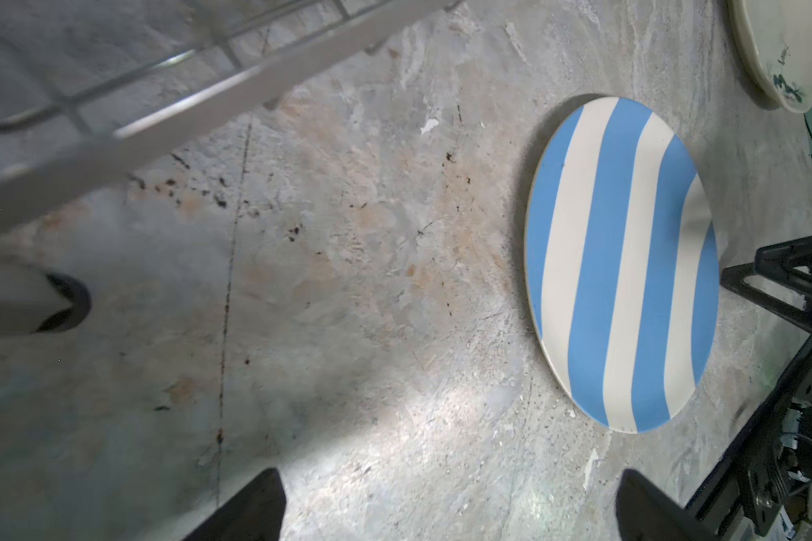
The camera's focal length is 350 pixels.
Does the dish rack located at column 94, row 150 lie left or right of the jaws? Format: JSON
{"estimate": "left"}
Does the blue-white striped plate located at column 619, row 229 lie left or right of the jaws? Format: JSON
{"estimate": "right"}
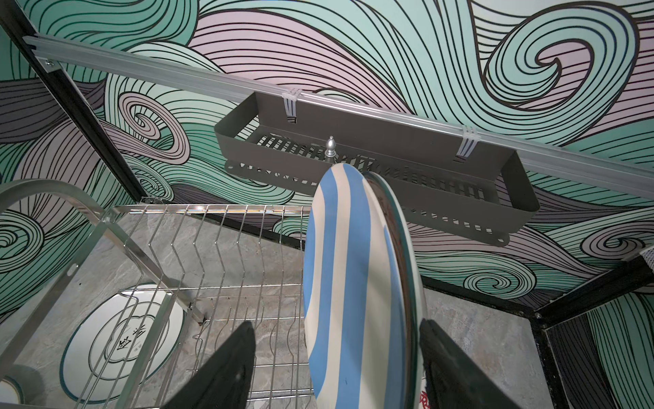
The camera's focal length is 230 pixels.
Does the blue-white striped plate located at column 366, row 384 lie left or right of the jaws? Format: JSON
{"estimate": "right"}
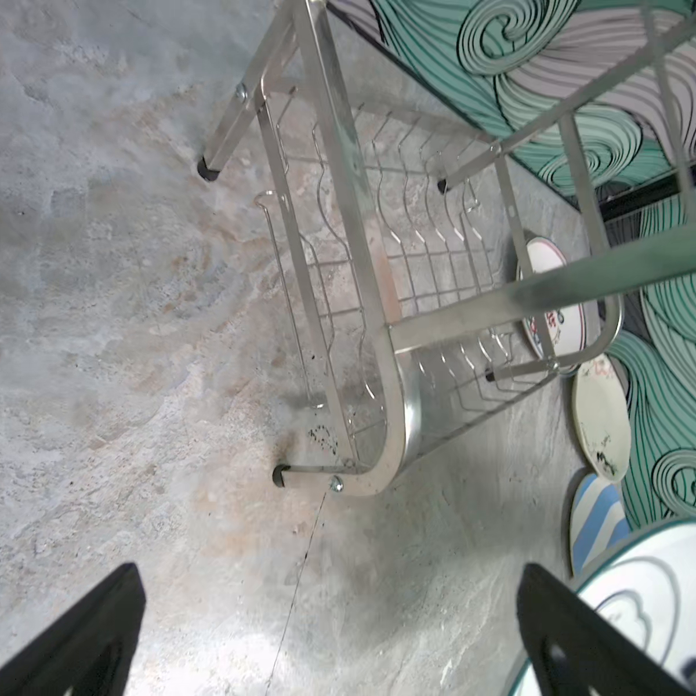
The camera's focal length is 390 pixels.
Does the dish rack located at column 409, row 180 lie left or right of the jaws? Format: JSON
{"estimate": "right"}
